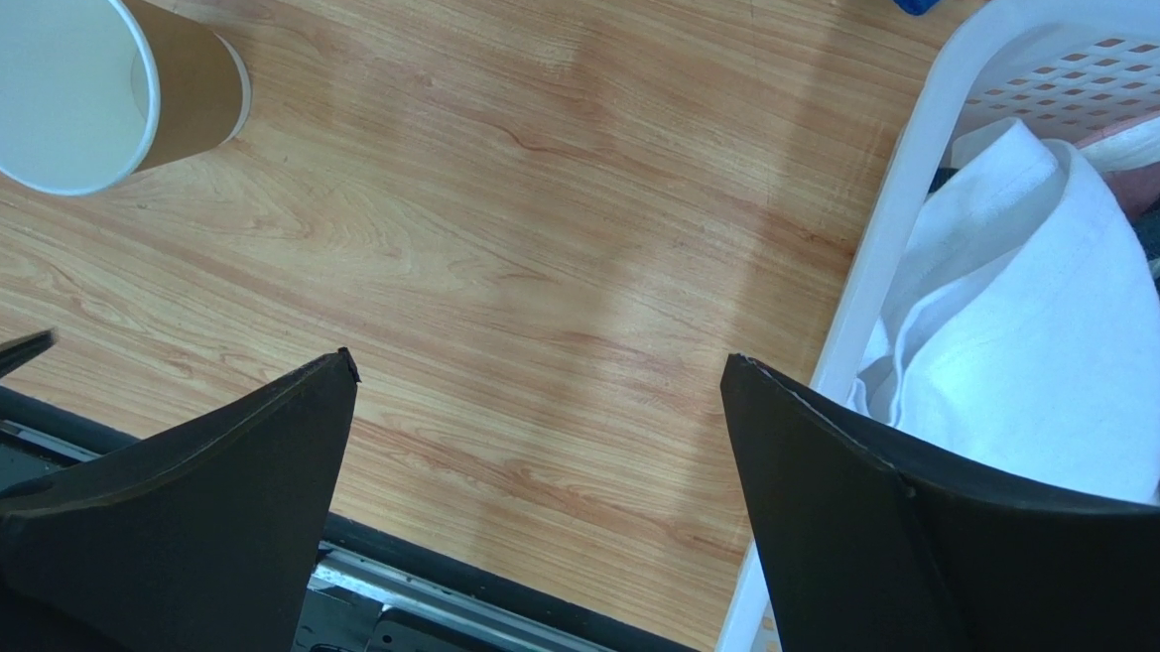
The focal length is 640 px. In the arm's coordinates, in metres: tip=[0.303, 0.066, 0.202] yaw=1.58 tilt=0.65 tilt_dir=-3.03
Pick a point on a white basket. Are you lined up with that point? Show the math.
White basket: pixel (1060, 60)
Going straight down, the gripper lands at: (569, 241)
Gap right in the picture: about 0.174 m
Gap up in the picture: about 0.077 m
Picture right, in the arm's axes = (cos(yaw), sin(yaw)) = (cos(1.58), sin(1.58)) = (-0.009, 1.000)
Picture up, in the arm's axes = (-sin(yaw), cos(yaw)) = (-1.000, -0.009)
Move = gap right * picture right + gap up * picture up = 0.174 * (-0.009, 1.000) + 0.077 * (-1.000, -0.009) = (-0.079, 0.173) m
Target = tip + move = (0.303, 0.066) + (-0.079, 0.173) = (0.224, 0.239) m
Distance to move = sqrt((-0.079)^2 + 0.173^2) = 0.190 m
Lined up (within 0.02 m)? 0.190 >= 0.02, so no
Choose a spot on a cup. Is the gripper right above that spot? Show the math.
Cup: pixel (98, 87)
Going straight down, the gripper lands at: (569, 241)
Gap right in the picture: about -0.226 m
Gap up in the picture: about 0.079 m
Picture right, in the arm's axes = (cos(yaw), sin(yaw)) = (cos(1.58), sin(1.58)) = (-0.009, 1.000)
Picture up, in the arm's axes = (-sin(yaw), cos(yaw)) = (-1.000, -0.009)
Move = gap right * picture right + gap up * picture up = -0.226 * (-0.009, 1.000) + 0.079 * (-1.000, -0.009) = (-0.077, -0.227) m
Target = tip + move = (0.303, 0.066) + (-0.077, -0.227) = (0.226, -0.161) m
Distance to move = sqrt((-0.077)^2 + (-0.227)^2) = 0.240 m
Lined up (within 0.02 m)? 0.240 >= 0.02, so no
